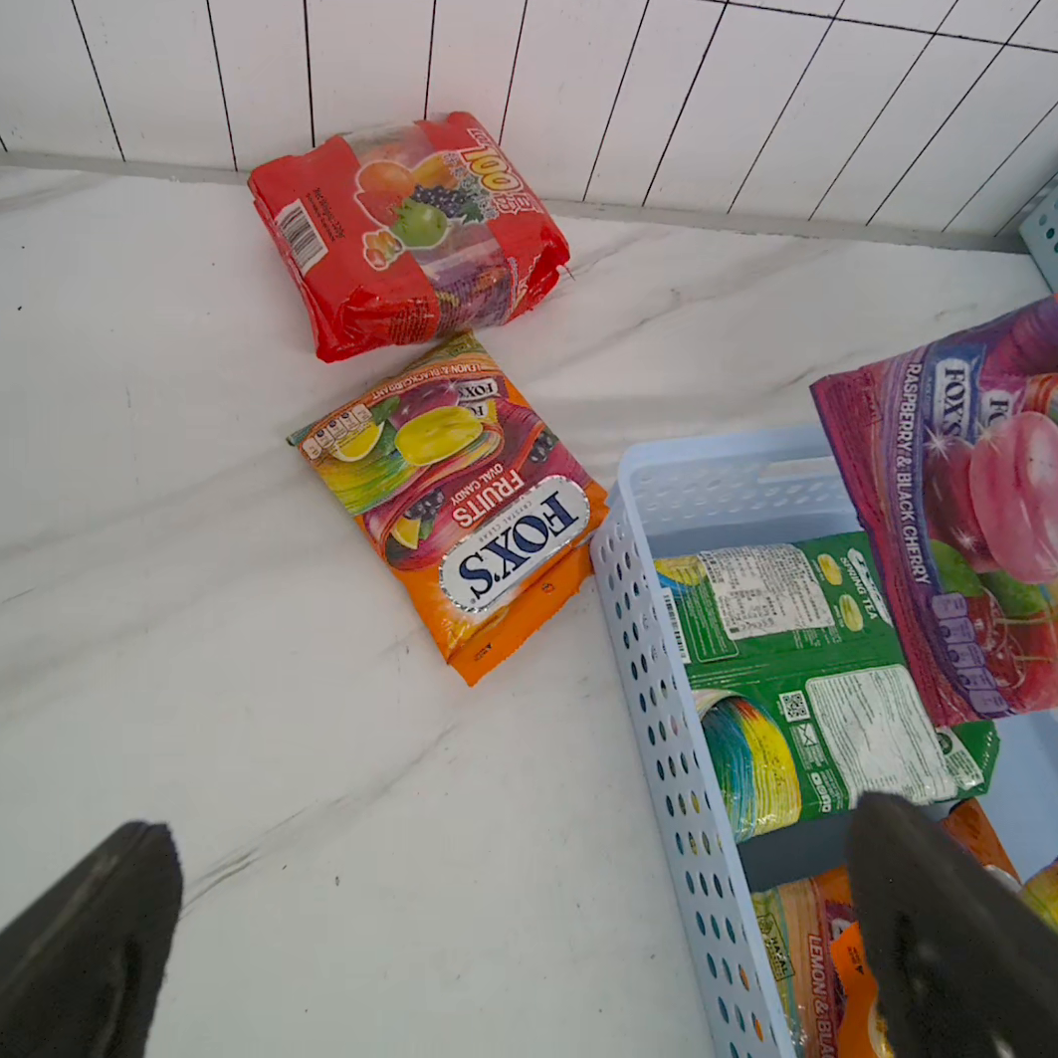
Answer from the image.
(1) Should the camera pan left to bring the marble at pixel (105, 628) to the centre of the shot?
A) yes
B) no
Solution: A
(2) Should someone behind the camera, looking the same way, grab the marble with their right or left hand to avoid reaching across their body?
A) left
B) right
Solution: A
